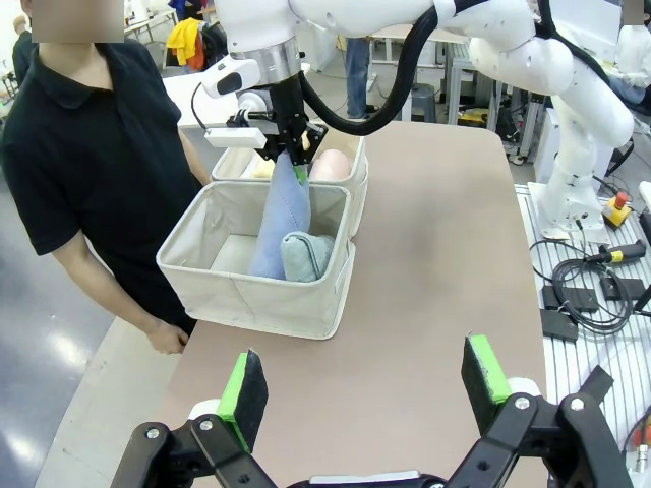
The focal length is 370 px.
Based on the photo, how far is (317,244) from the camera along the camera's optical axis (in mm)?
553

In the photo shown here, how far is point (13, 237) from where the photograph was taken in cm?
232.3

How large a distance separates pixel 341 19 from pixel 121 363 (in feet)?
5.713

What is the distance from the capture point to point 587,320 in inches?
25.60

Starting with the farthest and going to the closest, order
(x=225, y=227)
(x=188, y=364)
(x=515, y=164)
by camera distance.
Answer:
(x=515, y=164), (x=225, y=227), (x=188, y=364)

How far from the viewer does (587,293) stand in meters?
0.715

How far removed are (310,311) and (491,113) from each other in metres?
2.217

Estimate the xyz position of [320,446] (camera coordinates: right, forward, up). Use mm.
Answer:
(-3, 460, -275)

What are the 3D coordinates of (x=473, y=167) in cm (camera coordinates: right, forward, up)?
(37.8, 86.0, 20.5)

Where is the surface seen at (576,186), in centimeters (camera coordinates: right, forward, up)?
(65.2, 78.2, 15.9)

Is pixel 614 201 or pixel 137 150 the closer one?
pixel 137 150

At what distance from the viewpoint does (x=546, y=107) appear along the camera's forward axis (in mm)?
1987

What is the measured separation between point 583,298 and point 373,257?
20.69 inches

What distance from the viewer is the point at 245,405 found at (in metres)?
0.105

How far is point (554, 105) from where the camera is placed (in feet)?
2.521

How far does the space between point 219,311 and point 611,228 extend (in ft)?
3.495

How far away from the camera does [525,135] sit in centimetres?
215.4

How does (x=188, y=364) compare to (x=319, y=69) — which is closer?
(x=188, y=364)

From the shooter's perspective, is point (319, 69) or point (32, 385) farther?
point (319, 69)

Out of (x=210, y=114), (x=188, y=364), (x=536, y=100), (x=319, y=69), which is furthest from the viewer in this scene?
(x=319, y=69)

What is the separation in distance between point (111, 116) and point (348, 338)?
553 millimetres

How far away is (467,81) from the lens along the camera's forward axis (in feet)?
8.465

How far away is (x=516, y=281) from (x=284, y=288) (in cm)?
42.8
